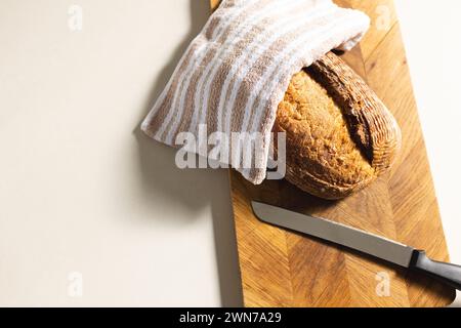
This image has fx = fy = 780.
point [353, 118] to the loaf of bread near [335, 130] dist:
1.0 inches
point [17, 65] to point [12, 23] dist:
2.6 inches
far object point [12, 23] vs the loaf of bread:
point [12, 23]
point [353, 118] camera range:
33.4 inches
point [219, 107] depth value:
34.9 inches
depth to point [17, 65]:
39.9 inches
